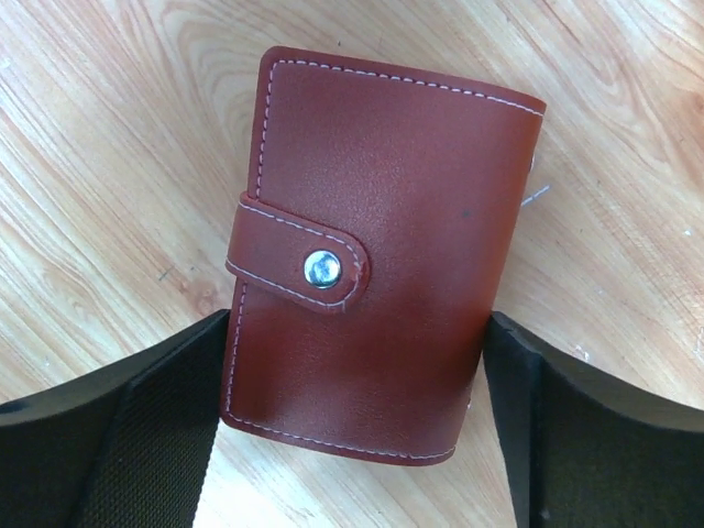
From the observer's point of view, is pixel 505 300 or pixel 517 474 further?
pixel 505 300

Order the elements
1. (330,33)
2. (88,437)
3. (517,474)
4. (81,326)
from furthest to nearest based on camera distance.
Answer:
(81,326) → (330,33) → (517,474) → (88,437)

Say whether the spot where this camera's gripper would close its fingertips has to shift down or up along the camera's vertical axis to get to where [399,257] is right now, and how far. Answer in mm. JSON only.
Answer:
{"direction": "up", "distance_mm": 20}

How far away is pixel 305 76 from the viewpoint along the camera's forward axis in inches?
4.55

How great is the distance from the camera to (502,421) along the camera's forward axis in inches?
4.92

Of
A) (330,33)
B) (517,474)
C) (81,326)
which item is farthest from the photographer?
(81,326)

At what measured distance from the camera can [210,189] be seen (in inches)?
5.82

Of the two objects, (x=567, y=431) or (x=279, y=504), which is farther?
(x=279, y=504)

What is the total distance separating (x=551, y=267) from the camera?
0.141 m

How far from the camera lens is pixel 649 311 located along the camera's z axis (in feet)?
0.462

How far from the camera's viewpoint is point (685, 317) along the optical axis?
0.459 feet

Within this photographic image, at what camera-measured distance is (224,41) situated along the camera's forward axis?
0.457ft

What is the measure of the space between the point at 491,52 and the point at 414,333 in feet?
0.271

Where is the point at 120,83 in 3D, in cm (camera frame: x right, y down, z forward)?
(-6.9, -5.4, 14.5)

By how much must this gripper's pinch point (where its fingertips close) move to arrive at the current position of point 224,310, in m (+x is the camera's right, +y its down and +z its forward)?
(-0.042, -0.004, 0.001)

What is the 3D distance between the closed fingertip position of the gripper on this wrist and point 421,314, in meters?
0.032

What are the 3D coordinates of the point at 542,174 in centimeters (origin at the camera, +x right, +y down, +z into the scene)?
(5.7, -2.7, 13.7)

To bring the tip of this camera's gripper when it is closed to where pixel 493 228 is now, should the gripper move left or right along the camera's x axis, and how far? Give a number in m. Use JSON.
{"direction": "right", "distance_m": 0.034}

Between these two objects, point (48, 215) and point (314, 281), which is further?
point (48, 215)

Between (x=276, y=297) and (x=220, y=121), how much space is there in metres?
0.059

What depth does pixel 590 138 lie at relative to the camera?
13.4 centimetres

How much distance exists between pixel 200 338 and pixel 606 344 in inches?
4.73

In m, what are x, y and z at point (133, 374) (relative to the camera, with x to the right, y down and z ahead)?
(-0.042, 0.021, 0.094)

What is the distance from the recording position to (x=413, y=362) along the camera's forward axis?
12.5 cm

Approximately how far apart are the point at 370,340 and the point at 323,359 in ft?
0.044

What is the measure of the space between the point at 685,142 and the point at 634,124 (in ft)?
0.053

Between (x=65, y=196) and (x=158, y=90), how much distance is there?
0.149 feet
